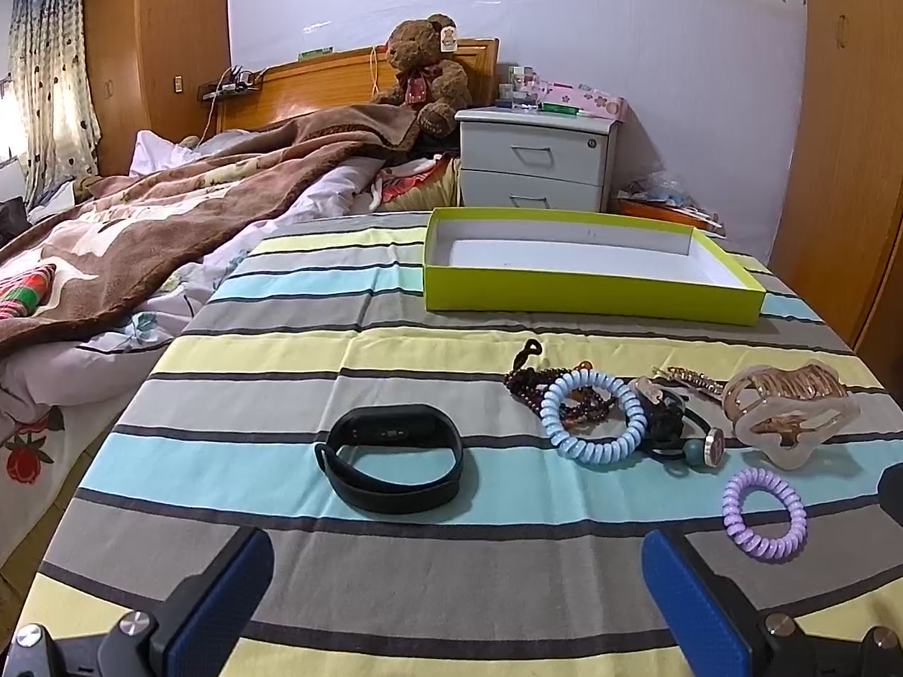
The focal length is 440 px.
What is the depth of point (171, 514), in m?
0.175
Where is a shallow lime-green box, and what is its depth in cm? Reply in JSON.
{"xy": [652, 264], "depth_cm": 38.5}
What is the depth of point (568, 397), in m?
0.233
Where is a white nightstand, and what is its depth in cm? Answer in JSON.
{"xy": [520, 157], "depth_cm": 100.6}
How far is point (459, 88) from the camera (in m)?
1.070
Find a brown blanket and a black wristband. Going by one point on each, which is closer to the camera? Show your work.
Brown blanket: at (113, 248), depth ≈ 59.6 cm
Black wristband: at (384, 426), depth ≈ 20.8 cm
Depths: 20.8 < 59.6
Closer: black wristband
